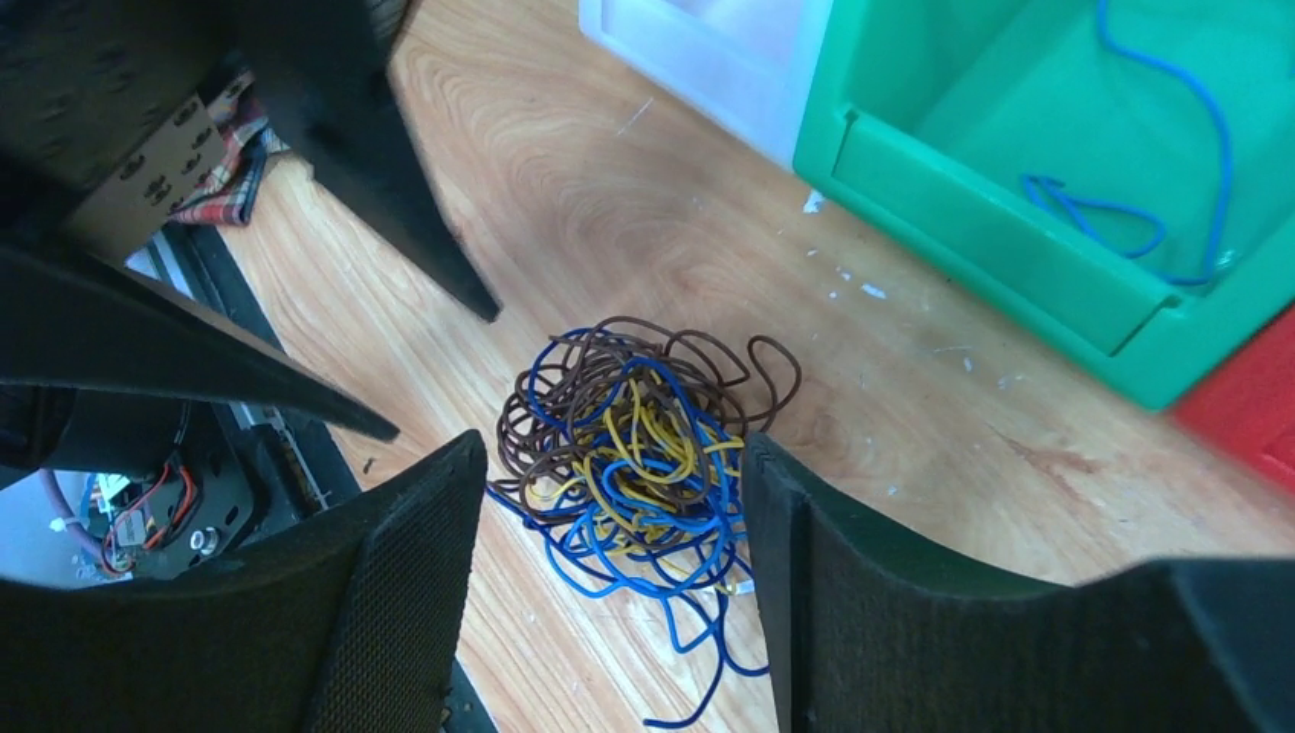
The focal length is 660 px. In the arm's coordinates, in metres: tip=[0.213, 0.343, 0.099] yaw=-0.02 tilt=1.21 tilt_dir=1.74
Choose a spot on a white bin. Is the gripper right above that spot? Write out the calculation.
White bin: at (726, 52)
Going straight down, the gripper lands at: (697, 474)
Gap right in the image ≈ 0.017 m
Gap up in the image ≈ 0.136 m
Image right, in the arm's axes = (cos(yaw), sin(yaw)) = (cos(-0.02), sin(-0.02)) = (1.000, -0.020)
Image up, in the arm's axes = (-sin(yaw), cos(yaw)) = (0.020, 1.000)
Move = gap right · image right + gap up · image up = 0.017 · (1.000, -0.020) + 0.136 · (0.020, 1.000) = (0.020, 0.136) m
Target = tip + move = (0.213, 0.343) + (0.020, 0.136) = (0.233, 0.479) m
Length of the move = √(0.020² + 0.136²) = 0.137 m
Lined up (within 0.02 m)? 0.137 ≥ 0.02, so no
